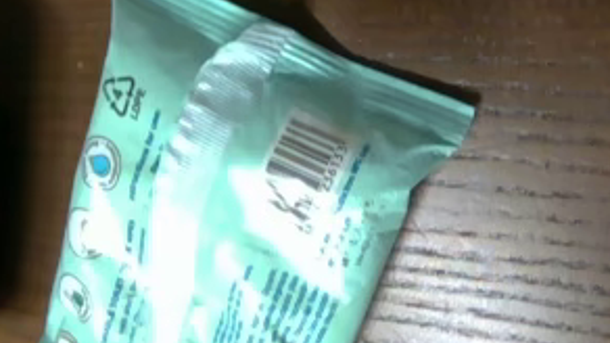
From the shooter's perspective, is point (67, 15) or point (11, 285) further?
point (11, 285)

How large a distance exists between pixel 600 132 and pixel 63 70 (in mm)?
134

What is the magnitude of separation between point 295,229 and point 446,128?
3.8 centimetres

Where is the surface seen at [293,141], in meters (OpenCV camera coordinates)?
(-0.002, -0.006, 0.141)

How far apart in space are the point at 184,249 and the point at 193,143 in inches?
0.98

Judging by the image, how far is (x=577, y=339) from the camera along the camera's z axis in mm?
147

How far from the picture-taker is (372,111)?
14.2 cm

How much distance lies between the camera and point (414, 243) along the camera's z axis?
156 millimetres

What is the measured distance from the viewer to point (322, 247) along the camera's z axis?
145 mm

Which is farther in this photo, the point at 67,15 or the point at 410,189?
the point at 67,15

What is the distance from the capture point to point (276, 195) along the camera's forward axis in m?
0.143

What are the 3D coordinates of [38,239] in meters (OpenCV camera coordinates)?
(-0.079, 0.020, 0.205)

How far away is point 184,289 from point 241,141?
39 millimetres

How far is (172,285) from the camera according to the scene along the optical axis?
159 mm

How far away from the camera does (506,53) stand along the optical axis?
0.441 feet

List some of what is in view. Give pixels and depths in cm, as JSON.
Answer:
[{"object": "mint-green packet", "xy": [247, 258], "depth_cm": 15.0}]

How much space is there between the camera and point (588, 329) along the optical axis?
0.145m
